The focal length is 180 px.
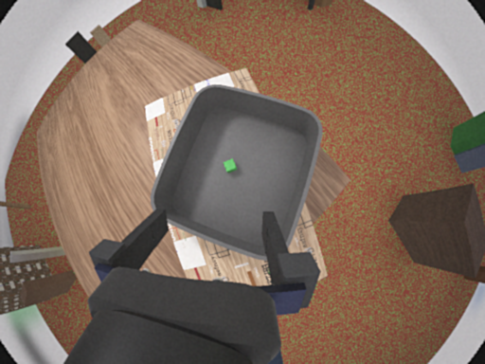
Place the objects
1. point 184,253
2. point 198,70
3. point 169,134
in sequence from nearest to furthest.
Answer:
point 184,253
point 169,134
point 198,70

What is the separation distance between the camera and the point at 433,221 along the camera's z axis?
0.647 meters

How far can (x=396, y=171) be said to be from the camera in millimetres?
1196

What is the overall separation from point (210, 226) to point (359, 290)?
4.924ft

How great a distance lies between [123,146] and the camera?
364 millimetres

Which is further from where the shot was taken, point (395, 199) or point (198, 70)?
point (395, 199)

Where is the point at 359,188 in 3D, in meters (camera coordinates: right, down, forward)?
(0.912, 0.048, 1.199)

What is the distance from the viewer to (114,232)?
33.4 cm

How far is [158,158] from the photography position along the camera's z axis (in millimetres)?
350

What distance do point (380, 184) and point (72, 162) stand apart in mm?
1857

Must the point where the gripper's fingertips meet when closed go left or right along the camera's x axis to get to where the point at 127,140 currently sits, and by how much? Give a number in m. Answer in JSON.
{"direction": "left", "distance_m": 0.251}

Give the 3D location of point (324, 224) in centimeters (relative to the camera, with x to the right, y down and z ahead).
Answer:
(58.9, 30.3, 117.8)

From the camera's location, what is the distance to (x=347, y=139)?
49.67 inches

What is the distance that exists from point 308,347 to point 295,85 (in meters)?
2.295

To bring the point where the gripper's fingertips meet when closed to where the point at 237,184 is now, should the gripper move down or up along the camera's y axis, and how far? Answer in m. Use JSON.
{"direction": "up", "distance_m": 0.032}

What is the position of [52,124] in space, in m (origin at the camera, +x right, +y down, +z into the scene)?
(-0.784, -0.237, 0.414)

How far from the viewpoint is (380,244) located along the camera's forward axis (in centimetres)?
111.5

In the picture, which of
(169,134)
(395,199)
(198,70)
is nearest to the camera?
(169,134)

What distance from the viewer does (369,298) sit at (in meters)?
1.045

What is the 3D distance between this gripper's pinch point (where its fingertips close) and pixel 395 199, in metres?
1.689

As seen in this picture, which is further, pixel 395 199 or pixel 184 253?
pixel 395 199

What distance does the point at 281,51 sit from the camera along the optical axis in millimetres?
1431

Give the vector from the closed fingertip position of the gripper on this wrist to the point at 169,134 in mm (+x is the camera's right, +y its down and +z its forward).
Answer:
(-128, -138, 196)

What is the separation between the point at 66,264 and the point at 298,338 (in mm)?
2554

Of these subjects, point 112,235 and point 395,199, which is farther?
point 395,199

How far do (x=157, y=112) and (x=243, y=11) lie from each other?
2.414 m

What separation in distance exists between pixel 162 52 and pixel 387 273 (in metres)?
2.037
